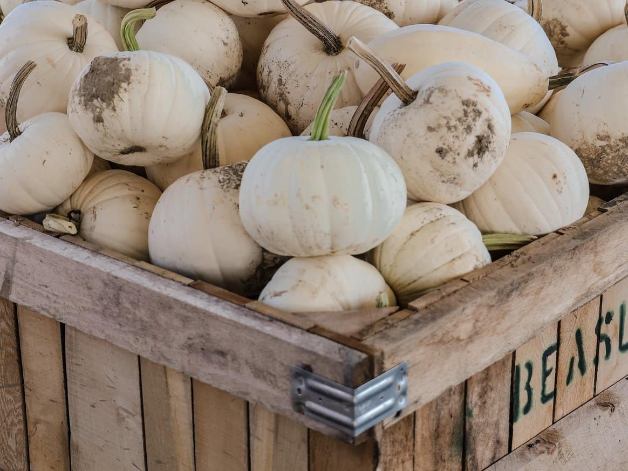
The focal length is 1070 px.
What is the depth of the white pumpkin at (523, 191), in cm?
169.2
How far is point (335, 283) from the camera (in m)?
1.496
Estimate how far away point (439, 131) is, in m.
1.579
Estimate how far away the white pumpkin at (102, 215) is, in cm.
172.4
